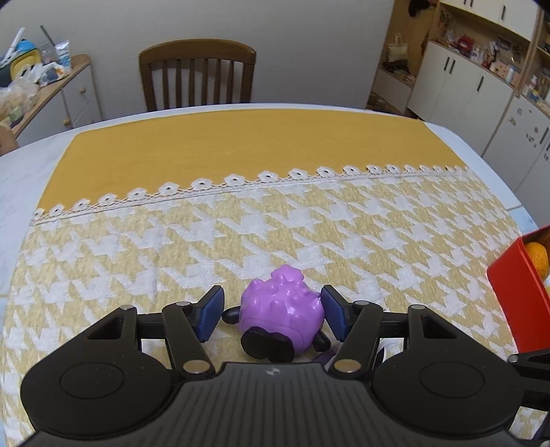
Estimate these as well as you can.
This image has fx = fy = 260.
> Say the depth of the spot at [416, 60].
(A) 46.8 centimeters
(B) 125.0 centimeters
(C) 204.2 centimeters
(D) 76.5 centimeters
C
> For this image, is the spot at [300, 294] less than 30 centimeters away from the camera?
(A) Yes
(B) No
A
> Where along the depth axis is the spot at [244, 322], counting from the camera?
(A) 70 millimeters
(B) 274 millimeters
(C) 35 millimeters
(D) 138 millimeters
D
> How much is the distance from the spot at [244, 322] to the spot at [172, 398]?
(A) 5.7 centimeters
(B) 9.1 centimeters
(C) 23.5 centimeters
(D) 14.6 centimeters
B
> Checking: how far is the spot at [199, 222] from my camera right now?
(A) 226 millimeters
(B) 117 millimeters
A
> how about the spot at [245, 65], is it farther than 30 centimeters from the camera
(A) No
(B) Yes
B
